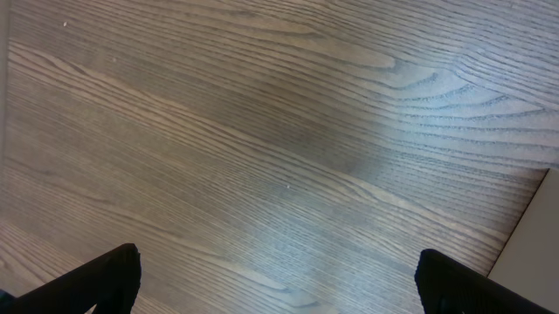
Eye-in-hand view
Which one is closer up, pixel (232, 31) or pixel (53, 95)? Pixel (232, 31).
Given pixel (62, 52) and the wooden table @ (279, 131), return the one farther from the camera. Pixel (62, 52).
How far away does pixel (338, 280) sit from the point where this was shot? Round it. Approx. 13 inches.
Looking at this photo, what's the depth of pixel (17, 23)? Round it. Approx. 14 inches.
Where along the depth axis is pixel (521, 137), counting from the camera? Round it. Approx. 10 inches.
